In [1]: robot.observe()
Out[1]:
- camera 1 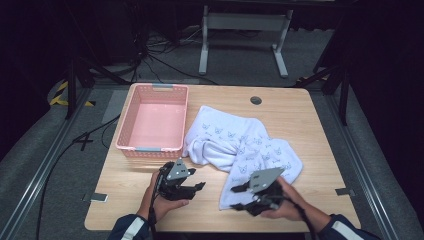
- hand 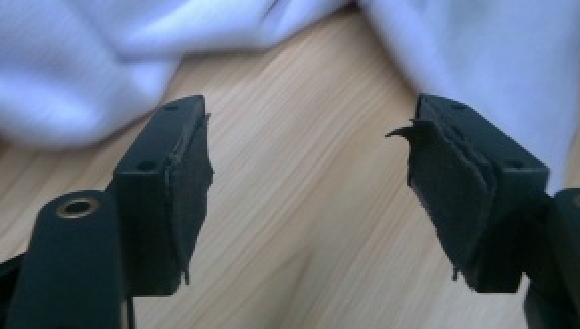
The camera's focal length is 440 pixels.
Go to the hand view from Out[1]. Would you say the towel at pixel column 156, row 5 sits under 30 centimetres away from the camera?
yes

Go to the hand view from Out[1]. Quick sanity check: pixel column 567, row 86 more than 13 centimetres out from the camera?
yes

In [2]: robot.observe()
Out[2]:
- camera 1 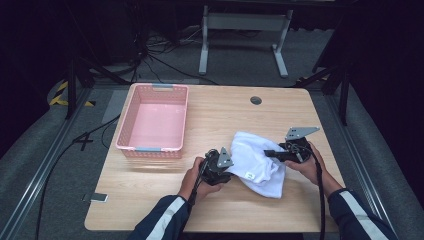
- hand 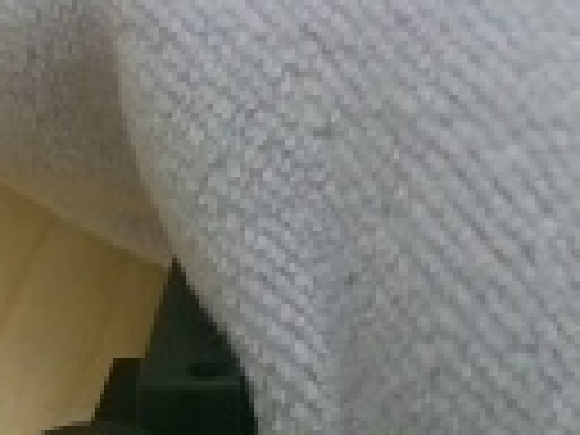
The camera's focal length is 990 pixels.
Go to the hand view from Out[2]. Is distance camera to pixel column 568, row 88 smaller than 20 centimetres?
yes

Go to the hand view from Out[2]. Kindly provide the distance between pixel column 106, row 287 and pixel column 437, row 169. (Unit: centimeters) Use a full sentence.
Between pixel column 106, row 287 and pixel column 437, row 169, the distance is 9.9 centimetres.

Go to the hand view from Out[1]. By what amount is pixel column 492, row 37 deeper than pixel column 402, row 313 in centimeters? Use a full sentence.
From the camera, pixel column 492, row 37 is more distant than pixel column 402, row 313 by 5.5 centimetres.

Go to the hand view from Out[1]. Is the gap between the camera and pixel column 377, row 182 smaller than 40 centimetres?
yes

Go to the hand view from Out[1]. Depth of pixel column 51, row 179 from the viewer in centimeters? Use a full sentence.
As far as I can tell, pixel column 51, row 179 is 15.5 centimetres from the camera.

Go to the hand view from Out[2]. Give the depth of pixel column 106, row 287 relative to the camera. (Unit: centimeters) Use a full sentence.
As far as I can tell, pixel column 106, row 287 is 16.3 centimetres from the camera.

